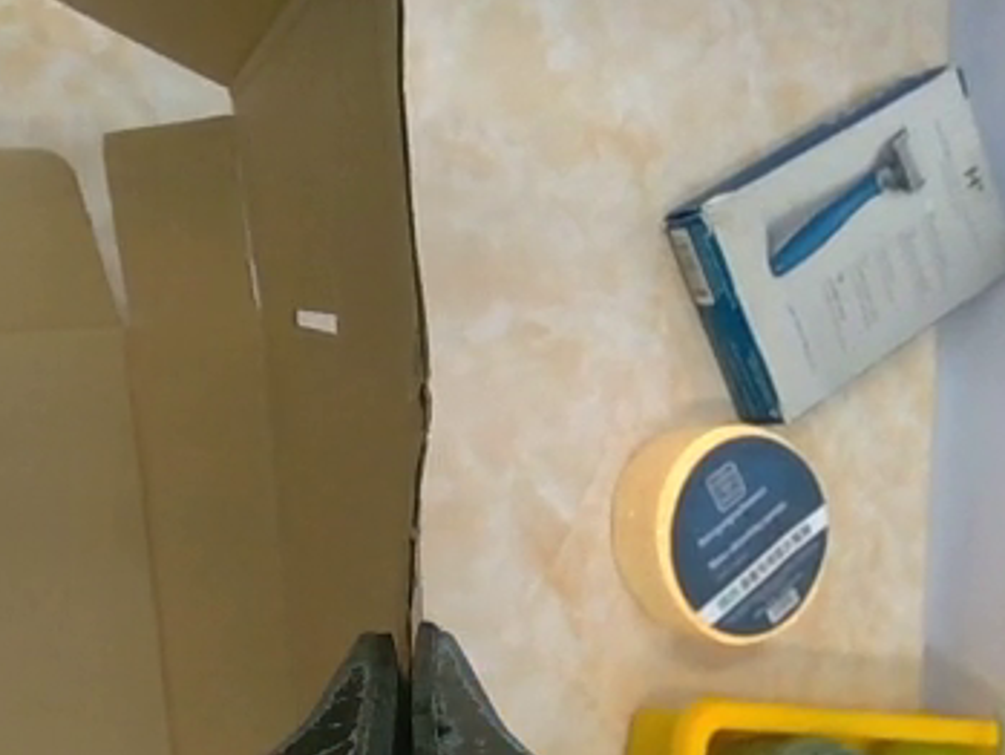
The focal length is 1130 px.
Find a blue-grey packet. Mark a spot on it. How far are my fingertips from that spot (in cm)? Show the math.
Where the fingertips would meet: pixel (409, 658), depth ≈ 14.9 cm
Blue-grey packet: pixel (848, 237), depth ≈ 55.5 cm
Ahead = object depth - fingertip depth = 55.5 - 14.9 = 40.6 cm
Right of the fingertips ≈ 20.6 cm
Down from the fingertips ≈ -15.2 cm
Total distance = √(ahead² + right² + down²) = √(40.6² + 20.6² + (-15.2)²) = 48.0 cm
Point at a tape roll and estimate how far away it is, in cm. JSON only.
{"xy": [727, 531], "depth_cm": 52.4}
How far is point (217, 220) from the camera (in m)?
0.411
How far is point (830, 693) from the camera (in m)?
0.613
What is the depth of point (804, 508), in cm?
54.5
